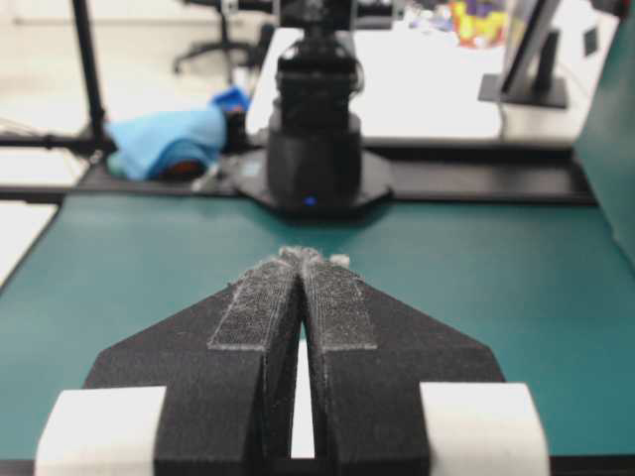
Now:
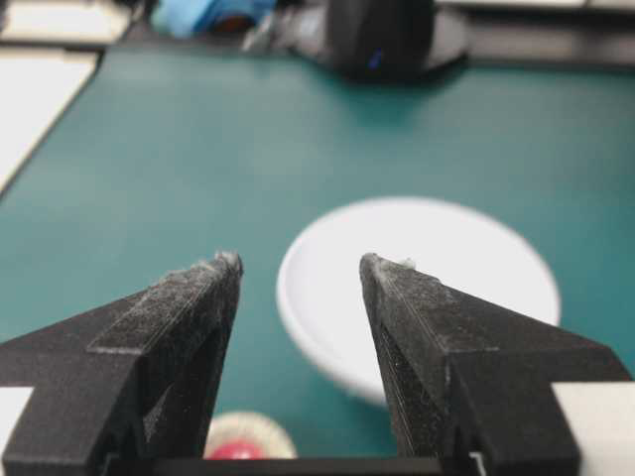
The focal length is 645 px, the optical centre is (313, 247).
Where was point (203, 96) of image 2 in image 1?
[157, 236]
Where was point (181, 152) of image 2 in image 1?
[136, 290]
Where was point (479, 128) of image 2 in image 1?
[405, 260]
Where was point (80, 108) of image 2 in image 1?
[42, 250]
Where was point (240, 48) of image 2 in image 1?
[191, 189]
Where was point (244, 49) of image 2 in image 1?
[195, 189]
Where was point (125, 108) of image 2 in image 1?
[84, 249]
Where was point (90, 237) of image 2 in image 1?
[52, 377]
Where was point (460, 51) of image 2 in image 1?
[387, 187]
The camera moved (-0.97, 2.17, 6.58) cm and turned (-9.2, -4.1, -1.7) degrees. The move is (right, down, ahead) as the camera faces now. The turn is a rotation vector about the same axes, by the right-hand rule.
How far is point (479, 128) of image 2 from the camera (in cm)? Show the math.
In image 1: (405, 260)
Lens distortion: small
Without the rotation = (405, 260) rotated by (9.2, 4.1, 1.7) degrees = (455, 159)
Disparity in y = 159 - 128 = 31 px
Pixels from centre = 159 - 247 = -88 px
Depth = (focal length * move down - pixels from centre * move ahead) / disparity = (645 * 2.17 - (-88) * 6.58) / 31 = (1399.65 - (-579.04)) / 31 = 1978.69 / 31 = 63.8 cm
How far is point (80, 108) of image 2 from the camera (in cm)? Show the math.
In image 1: (42, 250)
Lens distortion: small
Without the rotation = (42, 250) rotated by (9.2, 4.1, 1.7) degrees = (93, 140)
Disparity in y = 140 - 108 = 32 px
Pixels from centre = 140 - 247 = -107 px
Depth = (focal length * move down - pixels from centre * move ahead) / disparity = (645 * 2.17 - (-107) * 6.58) / 32 = (1399.65 - (-704.06)) / 32 = 2103.71 / 32 = 65.7 cm
